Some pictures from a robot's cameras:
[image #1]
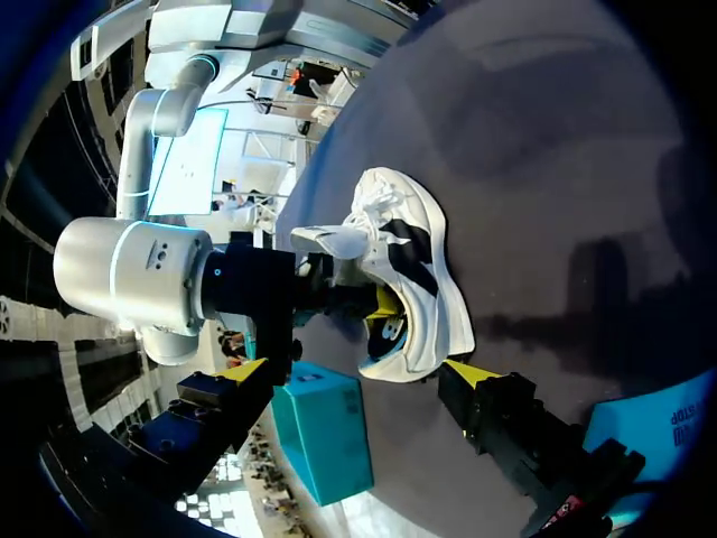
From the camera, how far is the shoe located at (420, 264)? 237 mm, roughly.
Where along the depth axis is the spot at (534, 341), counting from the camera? Somewhere near 173 mm.
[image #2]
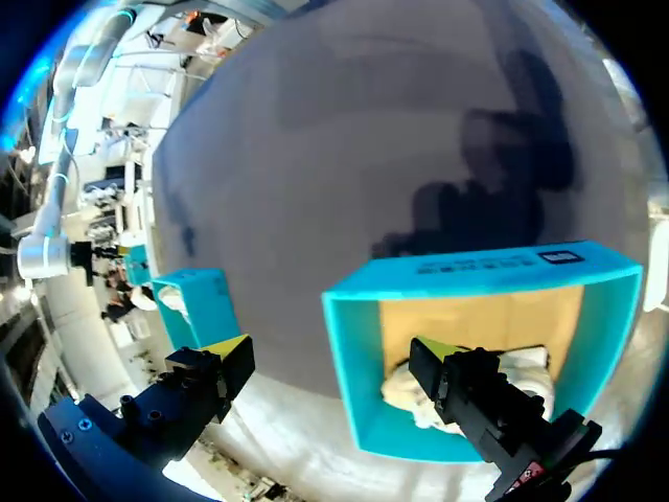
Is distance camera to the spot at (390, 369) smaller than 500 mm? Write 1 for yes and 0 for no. 1
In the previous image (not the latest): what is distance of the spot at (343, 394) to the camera The spot at (343, 394) sits about 423 mm away.
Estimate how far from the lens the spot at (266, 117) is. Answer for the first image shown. 2883 mm from the camera.
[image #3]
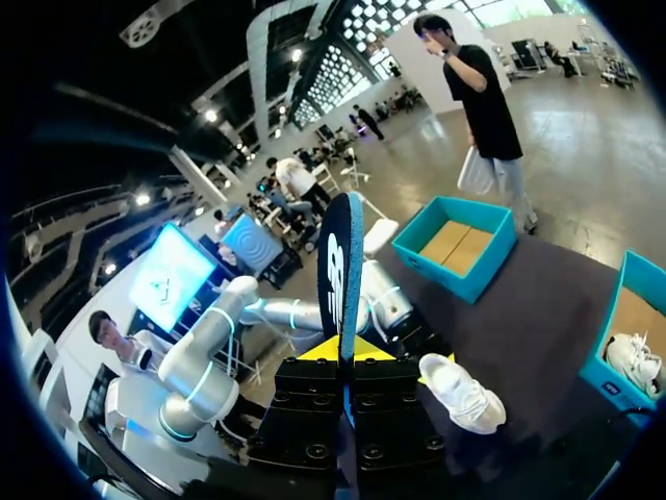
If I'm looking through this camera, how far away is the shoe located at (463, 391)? Approximately 347 mm.
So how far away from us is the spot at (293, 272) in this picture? 3665 mm.
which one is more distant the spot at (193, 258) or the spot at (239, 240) The spot at (239, 240), it's more distant.
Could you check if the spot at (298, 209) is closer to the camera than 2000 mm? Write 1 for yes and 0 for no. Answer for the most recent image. 0
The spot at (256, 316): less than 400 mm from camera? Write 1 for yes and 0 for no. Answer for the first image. 1
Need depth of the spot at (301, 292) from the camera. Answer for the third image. Looks like 3029 mm.
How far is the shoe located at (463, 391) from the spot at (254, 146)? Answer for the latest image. Roughly 7656 mm in a straight line.
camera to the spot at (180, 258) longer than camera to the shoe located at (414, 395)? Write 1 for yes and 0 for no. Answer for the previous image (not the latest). 1
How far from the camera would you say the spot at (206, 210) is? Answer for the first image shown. It's about 1723 mm away.
